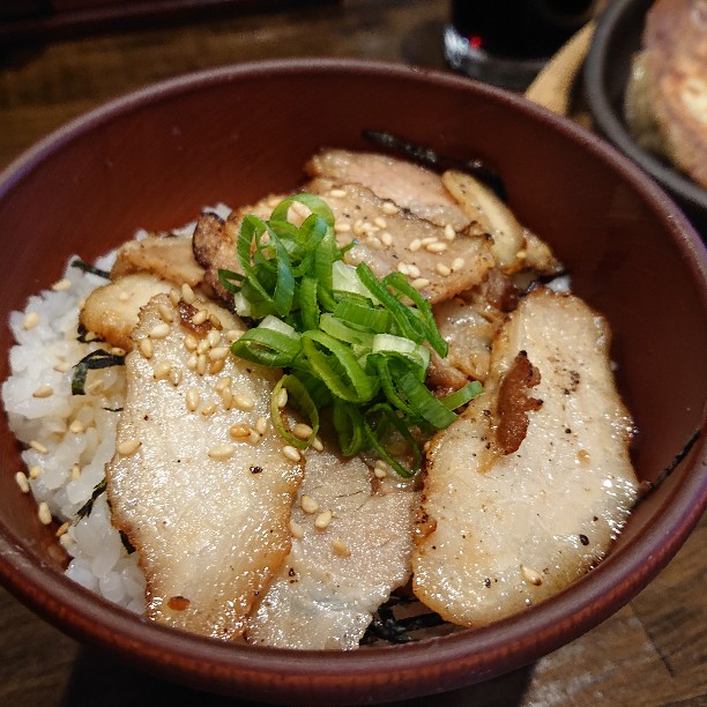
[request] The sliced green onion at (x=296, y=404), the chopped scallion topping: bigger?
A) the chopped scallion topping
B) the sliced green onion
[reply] A
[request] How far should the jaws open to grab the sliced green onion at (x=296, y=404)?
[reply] 8 millimetres.
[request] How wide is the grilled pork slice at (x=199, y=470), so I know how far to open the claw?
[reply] 33 millimetres.
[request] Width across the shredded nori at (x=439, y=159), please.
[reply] 3 millimetres.
